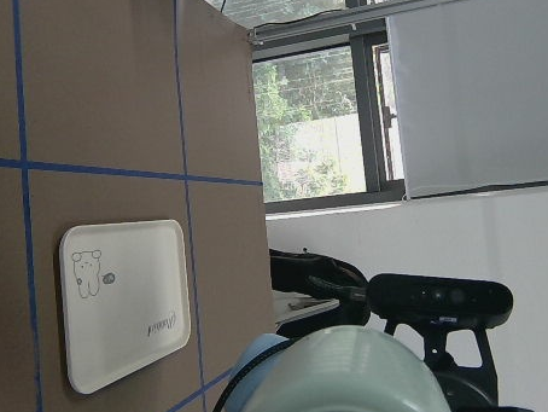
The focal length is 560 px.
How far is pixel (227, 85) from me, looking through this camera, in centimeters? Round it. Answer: 129 centimeters
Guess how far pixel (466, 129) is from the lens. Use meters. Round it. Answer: 2.43 meters
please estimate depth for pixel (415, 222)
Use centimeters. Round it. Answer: 243 centimeters
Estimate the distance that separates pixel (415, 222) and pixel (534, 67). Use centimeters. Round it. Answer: 84 centimeters
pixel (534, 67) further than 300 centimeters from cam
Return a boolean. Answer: false
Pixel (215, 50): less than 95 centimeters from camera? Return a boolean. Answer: false
